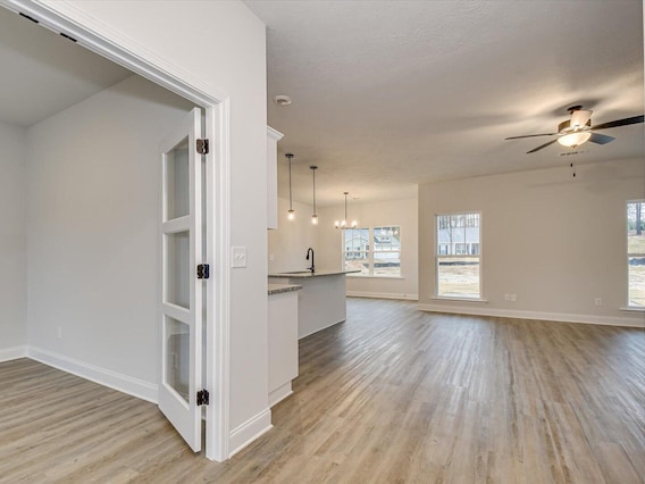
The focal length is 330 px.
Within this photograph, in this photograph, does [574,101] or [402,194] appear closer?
[574,101]

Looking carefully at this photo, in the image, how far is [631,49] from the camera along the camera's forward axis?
2.50 metres

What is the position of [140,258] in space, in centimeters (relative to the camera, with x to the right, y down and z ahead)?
(-156, 14, 275)

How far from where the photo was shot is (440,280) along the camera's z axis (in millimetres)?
7073

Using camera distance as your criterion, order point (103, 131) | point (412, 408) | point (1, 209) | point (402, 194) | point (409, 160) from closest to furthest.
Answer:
point (412, 408)
point (103, 131)
point (1, 209)
point (409, 160)
point (402, 194)

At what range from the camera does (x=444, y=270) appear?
7.04m

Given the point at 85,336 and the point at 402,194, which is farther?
the point at 402,194

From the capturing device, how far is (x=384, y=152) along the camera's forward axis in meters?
5.00

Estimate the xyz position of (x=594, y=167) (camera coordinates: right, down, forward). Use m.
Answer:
(4.72, -1.29, 5.73)

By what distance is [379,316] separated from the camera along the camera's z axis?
21.2ft

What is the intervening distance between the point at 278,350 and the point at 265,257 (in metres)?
0.91

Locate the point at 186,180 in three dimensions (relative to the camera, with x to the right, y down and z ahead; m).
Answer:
(-0.92, -0.42, 2.18)

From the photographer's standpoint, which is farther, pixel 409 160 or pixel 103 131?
pixel 409 160

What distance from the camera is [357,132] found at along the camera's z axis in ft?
13.6

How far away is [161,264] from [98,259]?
111 cm

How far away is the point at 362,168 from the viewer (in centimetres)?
590

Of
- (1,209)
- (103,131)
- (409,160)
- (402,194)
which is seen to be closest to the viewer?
(103,131)

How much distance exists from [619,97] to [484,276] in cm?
397

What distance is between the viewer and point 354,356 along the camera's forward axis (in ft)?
12.9

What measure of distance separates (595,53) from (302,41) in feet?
7.45

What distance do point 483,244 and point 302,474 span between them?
6.02 m

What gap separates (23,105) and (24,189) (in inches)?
42.4

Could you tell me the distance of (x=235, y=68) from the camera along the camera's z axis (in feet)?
6.54
